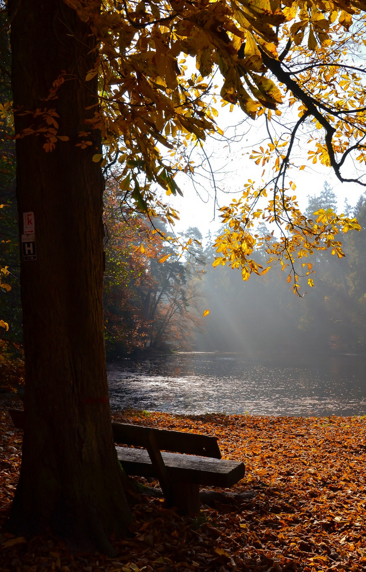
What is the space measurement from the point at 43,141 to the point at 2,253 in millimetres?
9717

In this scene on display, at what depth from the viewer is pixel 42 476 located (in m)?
2.83

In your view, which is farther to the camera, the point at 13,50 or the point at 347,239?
the point at 347,239

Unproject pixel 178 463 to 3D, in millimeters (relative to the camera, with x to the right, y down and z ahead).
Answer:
(-38, 1400, 3498)

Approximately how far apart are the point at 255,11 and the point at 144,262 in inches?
918

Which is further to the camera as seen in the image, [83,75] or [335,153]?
[335,153]

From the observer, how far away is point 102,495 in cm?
291

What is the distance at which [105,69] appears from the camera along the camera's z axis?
3.03 meters

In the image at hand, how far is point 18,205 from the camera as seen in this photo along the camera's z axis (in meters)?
3.07

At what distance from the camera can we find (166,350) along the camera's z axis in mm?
33688

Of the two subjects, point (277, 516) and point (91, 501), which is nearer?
point (91, 501)

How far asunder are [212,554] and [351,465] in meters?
3.21

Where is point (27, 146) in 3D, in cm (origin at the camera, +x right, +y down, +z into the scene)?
(-105, -94, 298)

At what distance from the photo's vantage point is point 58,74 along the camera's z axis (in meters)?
3.02

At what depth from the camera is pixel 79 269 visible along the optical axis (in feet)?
9.74

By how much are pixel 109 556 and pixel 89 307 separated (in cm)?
154

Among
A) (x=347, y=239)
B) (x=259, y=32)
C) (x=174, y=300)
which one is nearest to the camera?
(x=259, y=32)

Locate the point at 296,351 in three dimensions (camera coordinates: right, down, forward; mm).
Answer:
(12646, 7298, 49406)

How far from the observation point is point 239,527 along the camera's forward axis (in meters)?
3.32

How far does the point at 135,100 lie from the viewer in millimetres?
2793

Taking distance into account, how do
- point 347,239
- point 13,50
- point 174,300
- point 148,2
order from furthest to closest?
point 347,239, point 174,300, point 13,50, point 148,2

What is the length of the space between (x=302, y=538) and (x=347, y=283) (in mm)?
59402

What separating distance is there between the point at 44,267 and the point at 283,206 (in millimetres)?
3736
